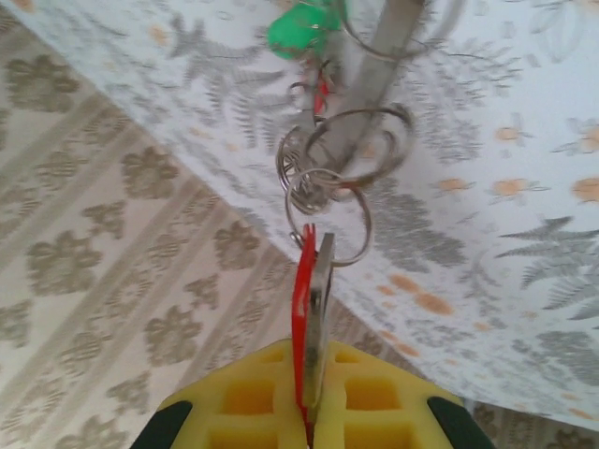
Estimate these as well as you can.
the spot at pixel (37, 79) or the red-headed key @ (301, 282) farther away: The spot at pixel (37, 79).
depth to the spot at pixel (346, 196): 12.3 inches.
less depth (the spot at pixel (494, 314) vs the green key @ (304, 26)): The green key @ (304, 26).
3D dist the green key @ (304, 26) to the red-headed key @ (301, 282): 7.1 inches.
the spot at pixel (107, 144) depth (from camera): 16.5 inches.
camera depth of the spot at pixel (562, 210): 8.7 inches.
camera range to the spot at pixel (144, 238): 16.8 inches.
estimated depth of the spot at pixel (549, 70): 6.5 inches.
